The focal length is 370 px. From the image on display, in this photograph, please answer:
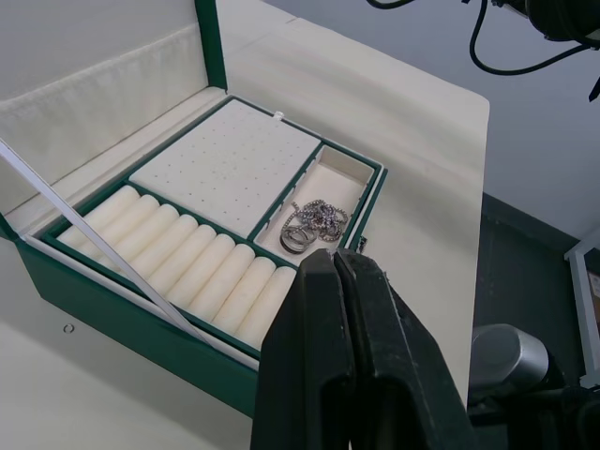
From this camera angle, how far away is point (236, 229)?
0.790 ft

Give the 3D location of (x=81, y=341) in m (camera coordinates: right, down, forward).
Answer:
(-0.131, 0.071, 0.218)

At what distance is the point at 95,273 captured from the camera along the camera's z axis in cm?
19.0

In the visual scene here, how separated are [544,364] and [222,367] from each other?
1.166 ft

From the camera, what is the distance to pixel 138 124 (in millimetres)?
274

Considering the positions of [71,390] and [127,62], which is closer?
[71,390]

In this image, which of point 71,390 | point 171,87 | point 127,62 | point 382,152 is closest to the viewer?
point 71,390

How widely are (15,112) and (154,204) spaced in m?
0.09

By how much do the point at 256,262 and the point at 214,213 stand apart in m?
0.04

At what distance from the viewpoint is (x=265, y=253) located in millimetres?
236

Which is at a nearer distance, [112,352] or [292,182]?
[112,352]

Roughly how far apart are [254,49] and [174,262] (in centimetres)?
39.1

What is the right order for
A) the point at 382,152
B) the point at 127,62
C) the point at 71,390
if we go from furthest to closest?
1. the point at 382,152
2. the point at 127,62
3. the point at 71,390

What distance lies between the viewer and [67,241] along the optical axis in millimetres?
200

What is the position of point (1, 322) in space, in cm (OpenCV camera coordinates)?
(-17.1, 5.7, 20.9)

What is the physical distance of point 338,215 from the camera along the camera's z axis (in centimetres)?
28.3

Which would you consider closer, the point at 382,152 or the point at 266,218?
the point at 266,218

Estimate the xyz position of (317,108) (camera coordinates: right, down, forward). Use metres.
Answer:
(0.023, -0.143, 0.454)

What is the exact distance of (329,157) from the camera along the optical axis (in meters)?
0.32

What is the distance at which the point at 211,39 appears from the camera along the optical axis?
0.982ft

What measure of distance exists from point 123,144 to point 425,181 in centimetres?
33.0

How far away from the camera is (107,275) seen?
0.19 meters

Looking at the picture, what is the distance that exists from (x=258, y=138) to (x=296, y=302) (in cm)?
24.3
